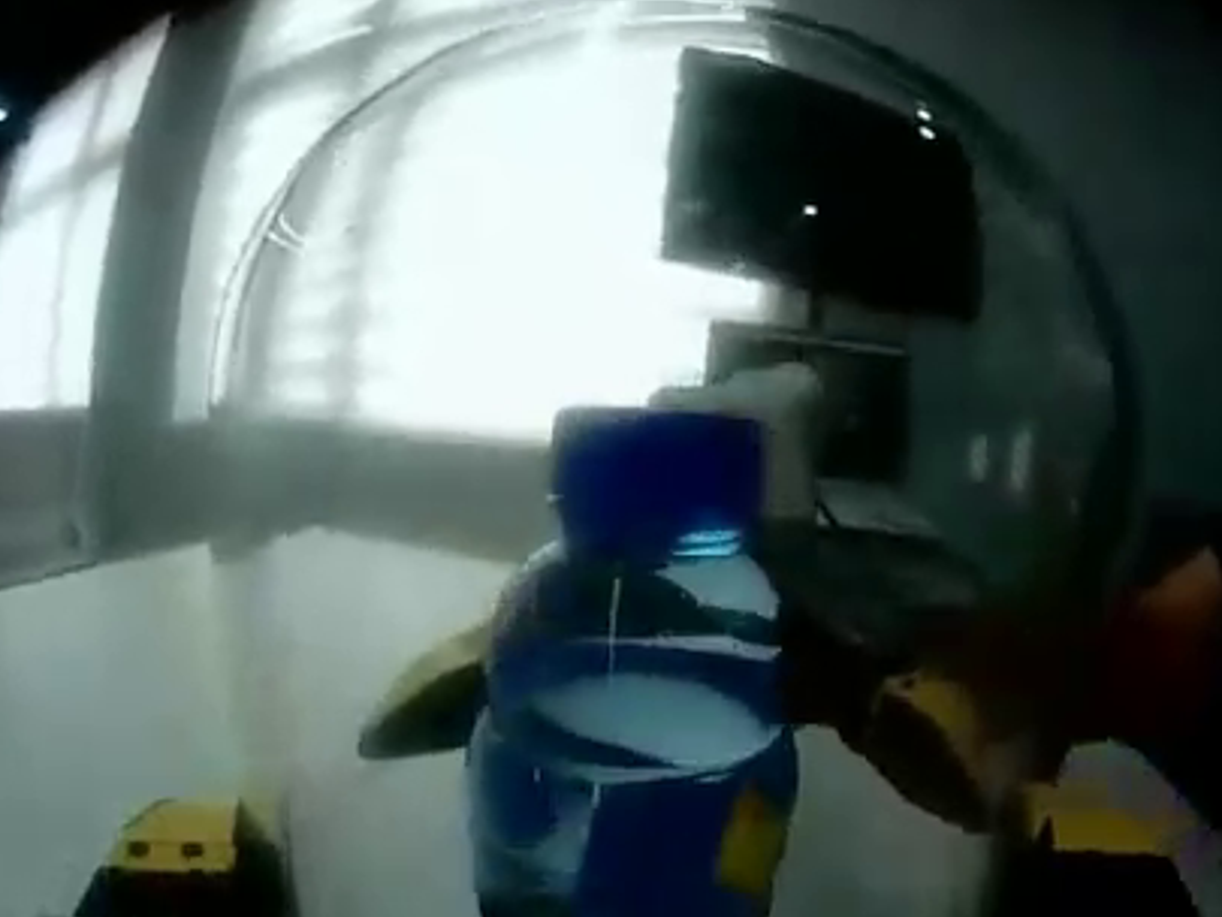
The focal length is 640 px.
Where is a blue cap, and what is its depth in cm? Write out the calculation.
Pixel: (641, 478)
Opposite edges: (657, 411), (657, 547)
Span in the image = 547 - 411 = 136 px
Physical span ≈ 2.2 cm
Distance from the camera = focal length * physical span / span in the image = 640 * 2.2 / 136 = 10.4 cm
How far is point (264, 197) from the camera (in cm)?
149.2
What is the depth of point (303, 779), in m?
0.34
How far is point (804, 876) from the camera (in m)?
0.30
